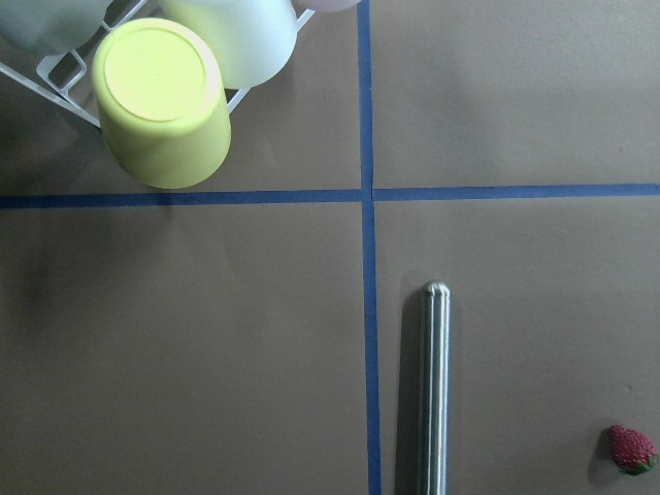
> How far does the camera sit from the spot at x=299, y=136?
Maybe 37.4 centimetres.
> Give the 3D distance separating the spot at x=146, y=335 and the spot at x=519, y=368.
I get 29.1 centimetres.
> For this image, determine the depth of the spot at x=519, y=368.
About 37.7 centimetres from the camera.
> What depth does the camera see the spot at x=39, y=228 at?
I'd estimate 36.8 centimetres.
